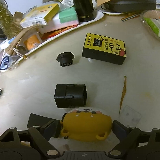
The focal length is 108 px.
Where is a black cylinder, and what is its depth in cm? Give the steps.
Location: (71, 96)
Edge pixels: (70, 84), (70, 107)
Apparent size = 107 - 84 = 23 px
Real size ≈ 3.8 cm
Distance = focal length × real size / apparent size = 108 × 3.8 / 23 = 17.8 cm
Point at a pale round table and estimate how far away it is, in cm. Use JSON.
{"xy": [150, 85], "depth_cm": 18.2}
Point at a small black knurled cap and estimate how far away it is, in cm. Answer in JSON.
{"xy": [66, 59], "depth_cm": 21.9}
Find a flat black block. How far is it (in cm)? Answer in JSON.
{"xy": [38, 121], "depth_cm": 18.4}
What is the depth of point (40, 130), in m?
0.093
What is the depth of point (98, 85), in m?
0.206
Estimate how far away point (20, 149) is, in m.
0.051
